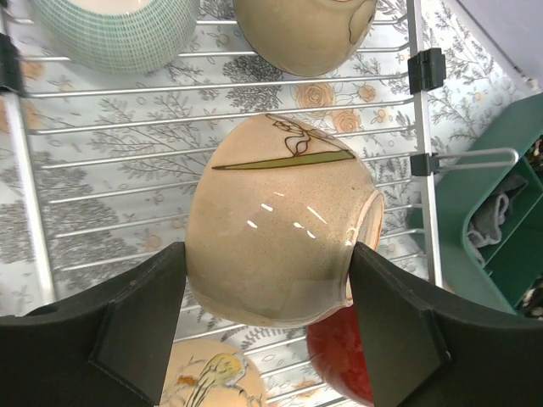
> When you look at this picture and think about how far things are from the camera, which would you say is nearer, the spot at pixel (516, 259) or the spot at pixel (298, 182)?
A) the spot at pixel (298, 182)
B) the spot at pixel (516, 259)
A)
> Depth estimate for the spot at pixel (74, 249), please.
A) 26.8cm
B) 56.7cm
A)
> Depth order question: does the spot at pixel (488, 248) come after the spot at pixel (484, 126) going away from the camera?
A) Yes
B) No
B)
